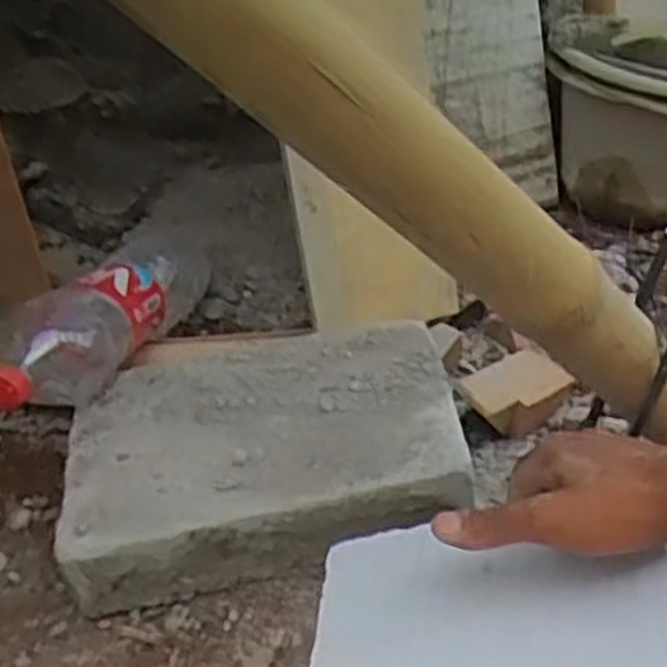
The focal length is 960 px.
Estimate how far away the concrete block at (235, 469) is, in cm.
78.4
